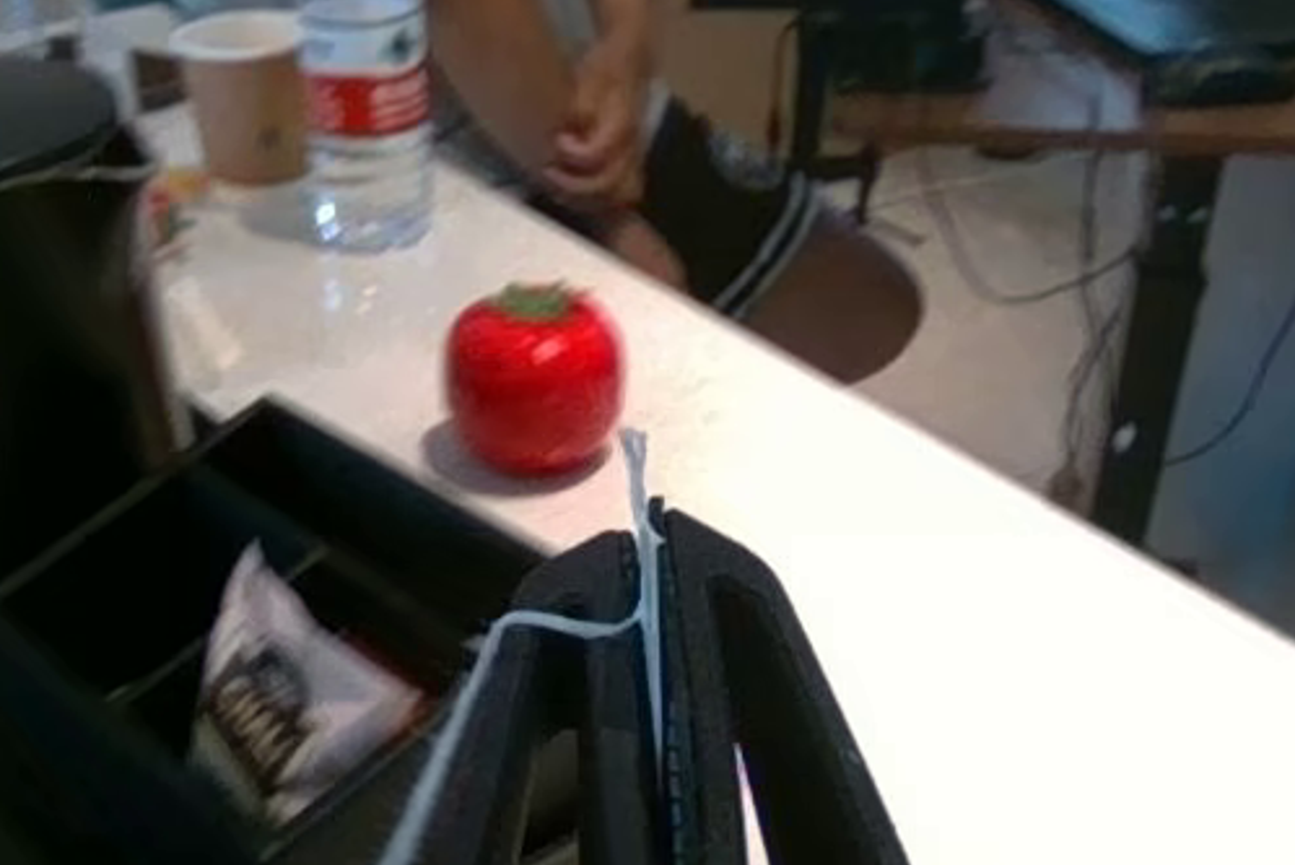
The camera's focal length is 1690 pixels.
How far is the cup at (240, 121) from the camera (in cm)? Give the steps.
True size ≈ 8.8 cm
Opposite edges: (232, 14), (246, 182)
Size in pixels = √((246 − 232)² + (182 − 14)²) = 169 px
Depth = focal length × true size ÷ size in pixels = 1690 × 8.8 ÷ 169 = 88.0 cm
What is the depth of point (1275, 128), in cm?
117.9
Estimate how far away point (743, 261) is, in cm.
141.8
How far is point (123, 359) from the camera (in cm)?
53.2
